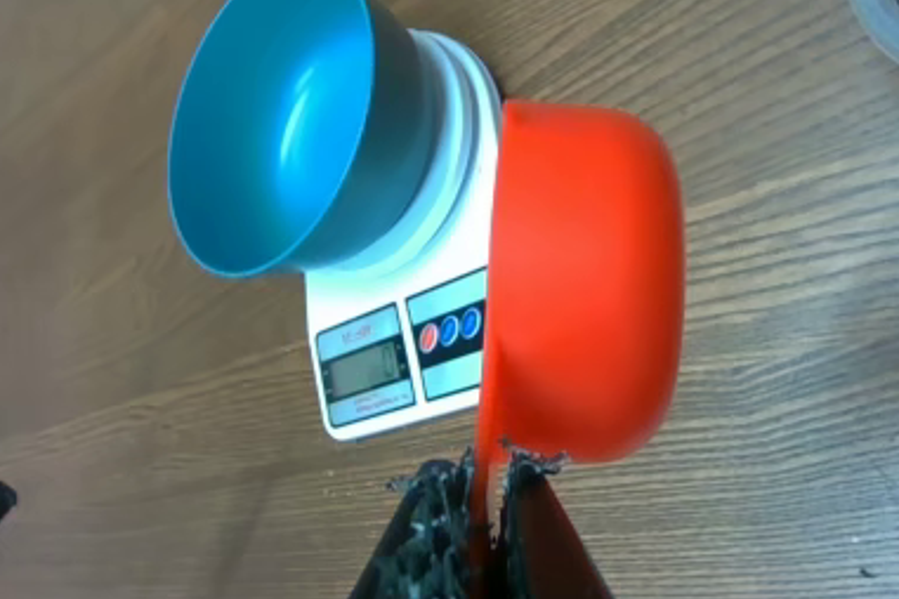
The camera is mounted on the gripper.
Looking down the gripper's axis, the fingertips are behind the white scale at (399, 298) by 0.282 m.
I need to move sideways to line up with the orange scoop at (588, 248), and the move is 0.011 m to the right.
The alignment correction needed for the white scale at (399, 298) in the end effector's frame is 0.055 m to the left and 0.134 m down.
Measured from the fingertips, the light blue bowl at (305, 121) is 0.391 m away.
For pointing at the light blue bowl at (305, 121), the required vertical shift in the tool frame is down.
